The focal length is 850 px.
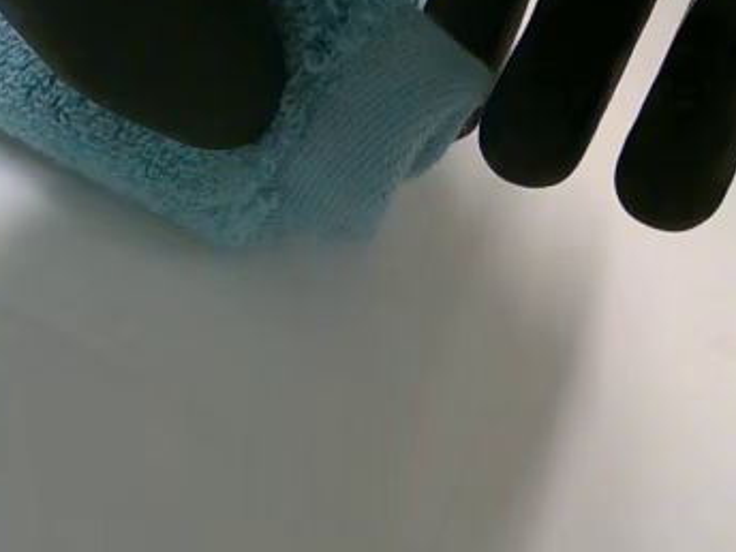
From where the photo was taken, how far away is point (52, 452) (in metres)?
0.11

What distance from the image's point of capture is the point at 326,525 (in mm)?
122

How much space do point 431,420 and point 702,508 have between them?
0.202ft

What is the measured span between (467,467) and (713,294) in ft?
0.38

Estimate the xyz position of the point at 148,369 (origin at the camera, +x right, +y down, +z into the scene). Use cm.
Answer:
(-3.1, 1.3, 12.2)

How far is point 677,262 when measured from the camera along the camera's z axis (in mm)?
225

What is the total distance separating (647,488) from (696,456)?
0.02 meters

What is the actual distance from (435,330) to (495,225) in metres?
0.04

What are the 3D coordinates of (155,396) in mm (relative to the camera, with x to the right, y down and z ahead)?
(-29, 16, 120)

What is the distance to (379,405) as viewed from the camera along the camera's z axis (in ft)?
0.46

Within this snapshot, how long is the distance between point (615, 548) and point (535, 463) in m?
0.02

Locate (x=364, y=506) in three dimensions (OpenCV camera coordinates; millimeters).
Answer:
(0, 33, 126)

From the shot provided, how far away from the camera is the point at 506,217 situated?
189 millimetres

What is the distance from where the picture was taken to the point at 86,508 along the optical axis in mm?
107

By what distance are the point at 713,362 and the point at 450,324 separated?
80 millimetres

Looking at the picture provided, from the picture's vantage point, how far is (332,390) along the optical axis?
13.6cm

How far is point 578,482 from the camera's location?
0.15 meters

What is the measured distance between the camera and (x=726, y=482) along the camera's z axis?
0.566 feet
